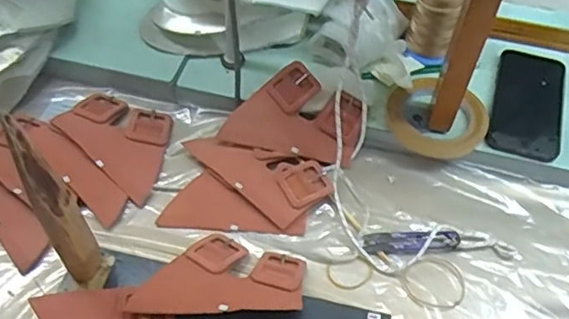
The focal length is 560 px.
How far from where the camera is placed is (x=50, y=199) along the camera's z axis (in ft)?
1.39

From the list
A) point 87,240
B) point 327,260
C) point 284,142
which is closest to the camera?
point 87,240

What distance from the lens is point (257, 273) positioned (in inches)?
20.70

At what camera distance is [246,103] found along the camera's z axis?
2.085 feet

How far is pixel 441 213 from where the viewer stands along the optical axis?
599 mm

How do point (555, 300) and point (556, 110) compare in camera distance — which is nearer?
point (555, 300)

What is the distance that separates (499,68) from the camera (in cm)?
69.5

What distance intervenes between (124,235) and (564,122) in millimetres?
506

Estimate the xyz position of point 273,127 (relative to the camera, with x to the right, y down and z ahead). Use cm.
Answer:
(-1.2, -3.6, 63.0)

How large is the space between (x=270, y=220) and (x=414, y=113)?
0.21 metres

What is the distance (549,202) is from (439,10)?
24.9cm

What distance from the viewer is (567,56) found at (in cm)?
69.3

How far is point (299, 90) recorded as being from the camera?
2.075ft

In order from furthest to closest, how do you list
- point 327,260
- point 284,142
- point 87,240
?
point 284,142 → point 327,260 → point 87,240

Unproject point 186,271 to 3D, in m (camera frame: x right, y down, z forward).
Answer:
(-0.091, 0.104, 0.515)

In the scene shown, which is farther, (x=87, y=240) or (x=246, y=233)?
(x=246, y=233)

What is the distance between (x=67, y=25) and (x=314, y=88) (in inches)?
12.10

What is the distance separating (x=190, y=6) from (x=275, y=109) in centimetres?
17.3

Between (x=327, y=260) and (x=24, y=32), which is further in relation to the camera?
(x=24, y=32)

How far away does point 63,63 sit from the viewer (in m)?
0.69

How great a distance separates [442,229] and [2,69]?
514mm

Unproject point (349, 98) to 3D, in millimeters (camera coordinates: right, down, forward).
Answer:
(73, -67, 623)

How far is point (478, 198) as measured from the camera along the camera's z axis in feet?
2.00
